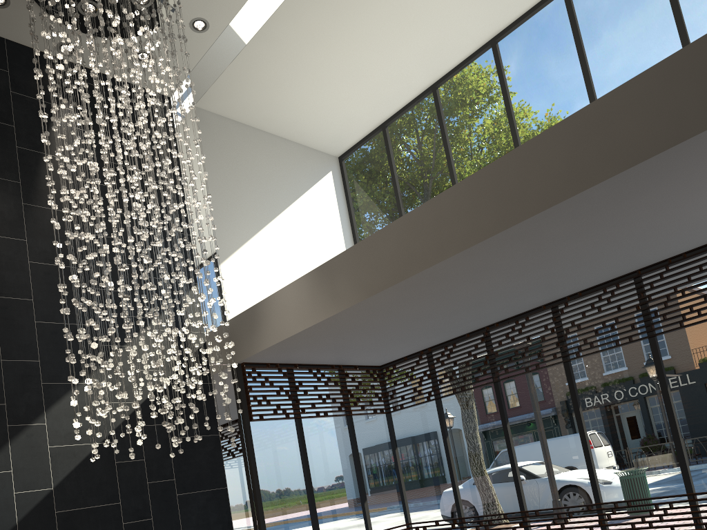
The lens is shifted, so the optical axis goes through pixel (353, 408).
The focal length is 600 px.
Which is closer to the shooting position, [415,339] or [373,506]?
[415,339]

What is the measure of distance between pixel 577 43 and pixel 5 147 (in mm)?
5608

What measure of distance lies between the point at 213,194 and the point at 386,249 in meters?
2.98

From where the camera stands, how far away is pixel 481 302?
5.81m

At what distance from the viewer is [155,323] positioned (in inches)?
181

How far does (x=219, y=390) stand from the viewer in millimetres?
6362

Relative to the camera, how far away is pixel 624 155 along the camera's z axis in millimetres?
3520

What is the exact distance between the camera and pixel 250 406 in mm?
6460

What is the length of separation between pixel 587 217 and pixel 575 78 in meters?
2.89

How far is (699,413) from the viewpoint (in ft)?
17.6

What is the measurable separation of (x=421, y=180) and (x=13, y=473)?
5.66m

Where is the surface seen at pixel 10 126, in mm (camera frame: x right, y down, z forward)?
(-3137, -2575, 5447)

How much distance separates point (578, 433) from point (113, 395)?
463cm

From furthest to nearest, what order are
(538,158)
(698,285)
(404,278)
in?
(698,285) → (404,278) → (538,158)

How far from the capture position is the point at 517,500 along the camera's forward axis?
22.0ft

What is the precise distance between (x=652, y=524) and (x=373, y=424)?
351 centimetres

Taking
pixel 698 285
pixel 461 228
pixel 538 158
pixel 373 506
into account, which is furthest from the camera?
pixel 373 506

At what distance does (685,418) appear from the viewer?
214 inches

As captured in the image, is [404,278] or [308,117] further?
[308,117]

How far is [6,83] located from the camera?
5.51m

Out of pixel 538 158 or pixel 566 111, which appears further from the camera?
pixel 566 111

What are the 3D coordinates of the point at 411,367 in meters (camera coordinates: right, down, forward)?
(0.75, -0.52, 7.64)

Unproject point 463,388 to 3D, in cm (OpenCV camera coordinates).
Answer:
(132, -24, 713)
